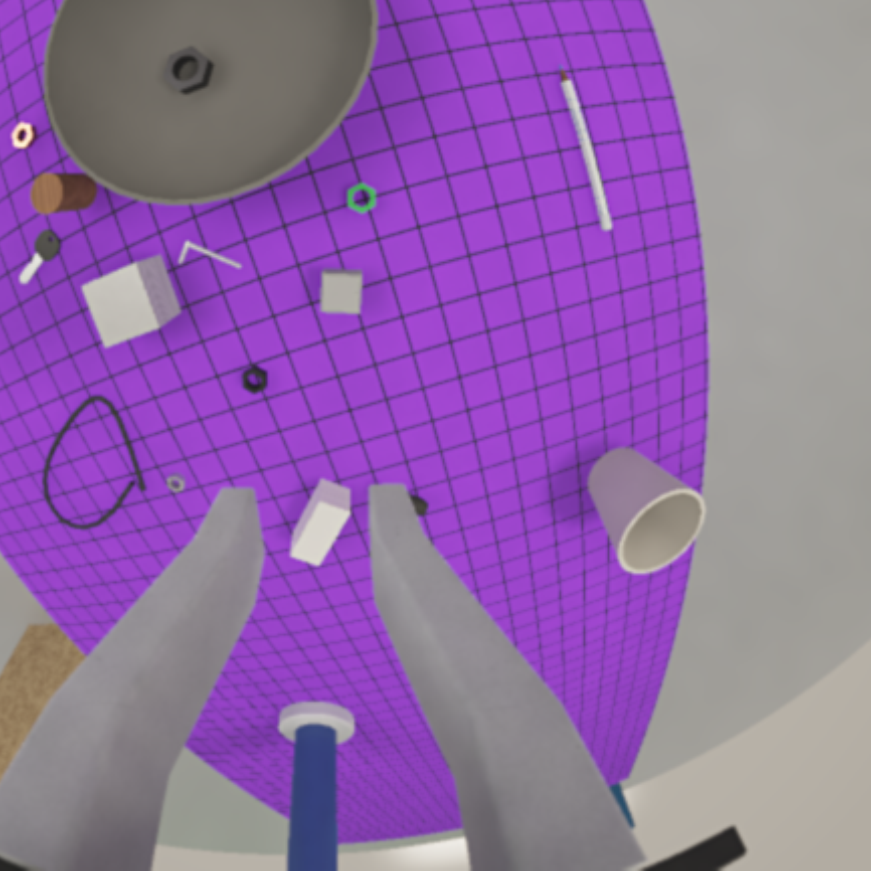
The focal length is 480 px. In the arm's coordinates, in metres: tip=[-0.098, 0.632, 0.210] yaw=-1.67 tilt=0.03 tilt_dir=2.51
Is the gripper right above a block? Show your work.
Block: pixel (340, 290)
Where the gripper would land: (334, 325)
Gap right in the image ≈ 0.005 m
Gap up in the image ≈ 0.027 m
Image right, in the arm's axes = (cos(yaw), sin(yaw)) = (cos(-1.67), sin(-1.67)) = (-0.099, -0.995)
Image up, in the arm's axes = (-sin(yaw), cos(yaw)) = (0.995, -0.099)
Move = gap right × image right + gap up × image up = 0.005 × (-0.099, -0.995) + 0.027 × (0.995, -0.099) = (0.026, -0.008) m
Goal = tip + move = (-0.098, 0.632) + (0.026, -0.008) = (-0.072, 0.624) m
Distance to move = √(0.026² + (-0.008)²) = 0.027 m
Lined up (within 0.02 m)? 0.027 ≥ 0.02, so no
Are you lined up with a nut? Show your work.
Nut: pixel (254, 387)
Where the gripper would land: (334, 325)
Gap right in the image ≈ -0.055 m
Gap up in the image ≈ -0.040 m
Image right, in the arm's axes = (cos(yaw), sin(yaw)) = (cos(-1.67), sin(-1.67)) = (-0.099, -0.995)
Image up, in the arm's axes = (-sin(yaw), cos(yaw)) = (0.995, -0.099)
Move = gap right × image right + gap up × image up = -0.055 × (-0.099, -0.995) + (-0.040) × (0.995, -0.099) = (-0.034, 0.059) m
Goal = tip + move = (-0.098, 0.632) + (-0.034, 0.059) = (-0.132, 0.691) m
Distance to move = √((-0.034)² + 0.059²) = 0.068 m
Lined up (within 0.02 m)? 0.068 ≥ 0.02, so no
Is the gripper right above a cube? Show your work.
Cube: pixel (131, 300)
Where the gripper would land: (334, 325)
Gap right in the image ≈ -0.117 m
Gap up in the image ≈ 0.032 m
Image right, in the arm's axes = (cos(yaw), sin(yaw)) = (cos(-1.67), sin(-1.67)) = (-0.099, -0.995)
Image up, in the arm's axes = (-sin(yaw), cos(yaw)) = (0.995, -0.099)
Move = gap right × image right + gap up × image up = -0.117 × (-0.099, -0.995) + 0.032 × (0.995, -0.099) = (0.043, 0.113) m
Goal = tip + move = (-0.098, 0.632) + (0.043, 0.113) = (-0.055, 0.745) m
Distance to move = √(0.043² + 0.113²) = 0.121 m
Lined up (within 0.02 m)? 0.121 ≥ 0.02, so no
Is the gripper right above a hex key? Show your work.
Hex key: pixel (208, 252)
Where the gripper would land: (334, 325)
Gap right in the image ≈ -0.078 m
Gap up in the image ≈ 0.053 m
Image right, in the arm's axes = (cos(yaw), sin(yaw)) = (cos(-1.67), sin(-1.67)) = (-0.099, -0.995)
Image up, in the arm's axes = (-sin(yaw), cos(yaw)) = (0.995, -0.099)
Move = gap right × image right + gap up × image up = -0.078 × (-0.099, -0.995) + 0.053 × (0.995, -0.099) = (0.060, 0.072) m
Goal = tip + move = (-0.098, 0.632) + (0.060, 0.072) = (-0.038, 0.704) m
Distance to move = √(0.060² + 0.072²) = 0.094 m
Lined up (within 0.02 m)? 0.094 ≥ 0.02, so no
